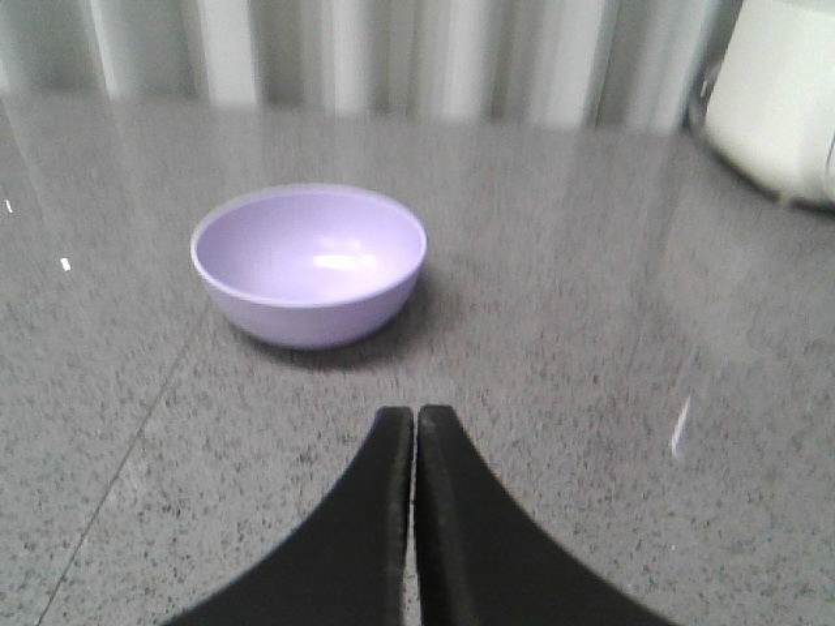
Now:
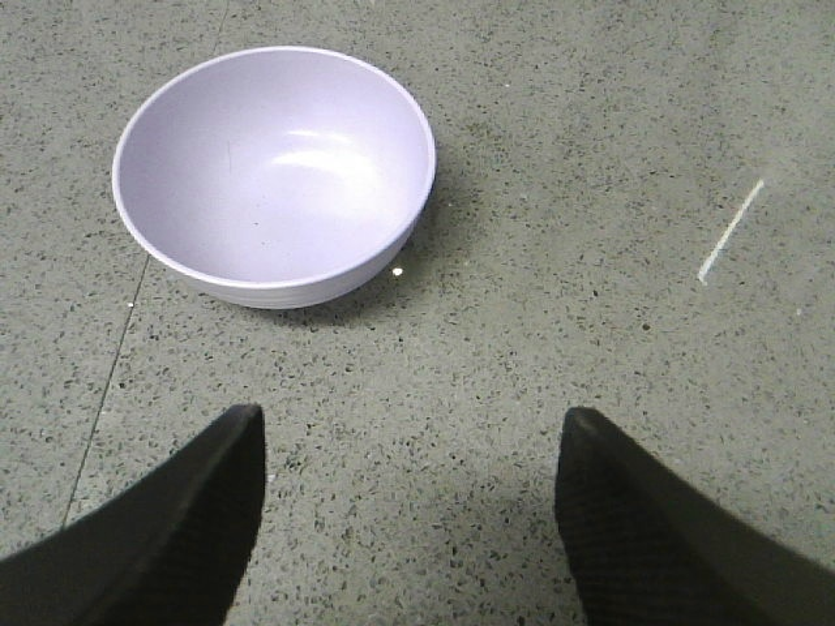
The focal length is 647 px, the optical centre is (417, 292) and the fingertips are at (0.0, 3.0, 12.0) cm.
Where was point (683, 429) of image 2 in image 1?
[630, 445]
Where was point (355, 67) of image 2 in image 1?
[372, 202]
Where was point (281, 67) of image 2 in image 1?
[318, 200]
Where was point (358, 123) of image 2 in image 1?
[369, 234]
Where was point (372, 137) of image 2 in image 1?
[379, 242]
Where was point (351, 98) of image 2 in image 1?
[366, 220]
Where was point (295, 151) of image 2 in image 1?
[321, 253]
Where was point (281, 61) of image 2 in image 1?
[318, 197]
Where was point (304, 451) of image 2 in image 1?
[315, 450]
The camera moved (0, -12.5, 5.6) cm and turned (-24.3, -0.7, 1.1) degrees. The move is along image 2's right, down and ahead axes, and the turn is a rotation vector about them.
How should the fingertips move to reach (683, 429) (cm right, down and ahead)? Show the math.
Same point in image 1: (630, 445)
Lens distortion: small
Without the rotation = (630, 445) rotated by (24.3, 0.7, -1.1) degrees = (638, 162)
Parallax in y = 162 - 429 = -267 px
Pixels from centre = 162 - 292 = -130 px
Depth = (focal length * move down - pixels from centre * move ahead) / parallax = (647 * (-12.5) - (-130) * 5.6) / (-267) = (-8087.5 - (-728)) / (-267) = -7359.5 / (-267) = 27.6 cm
Right of the camera ~ 11.2 cm
Down from the camera ~ 5.8 cm
Offset = (right, down, depth) - fingertips = (11.2, 5.8, 27.6) - (0.0, 3.0, 12.0) = (11.2, 2.8, 15.6) cm
Would closing now pinch that exact spot? no
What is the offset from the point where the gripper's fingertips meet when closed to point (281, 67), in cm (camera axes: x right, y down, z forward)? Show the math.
Same point in image 1: (318, 200)
Lens distortion: small
Without the rotation = (318, 200) rotated by (24.3, 0.7, -1.1) degrees = (305, -116)
Parallax in y = -116 - 67 = -183 px
Pixels from centre = -116 - 292 = -408 px
Depth = (focal length * move down - pixels from centre * move ahead) / parallax = (647 * (-12.5) - (-408) * 5.6) / (-183) = (-8087.5 - (-2284.8)) / (-183) = -5802.7 / (-183) = 31.7 cm
Right of the camera = (x - centre x) * depth / focal length = (281 - 417) * 31.7 / 647 = -6.7 cm
Down from the camera = (y - centre y) * depth / focal length = (67 - 292) * 31.7 / 647 = -11.0 cm
Offset = (right, down, depth) - fingertips = (-6.7, -11.0, 31.7) - (0.0, 3.0, 12.0) = (-6.7, -14.0, 19.7) cm
Would closing now pinch that exact spot? no
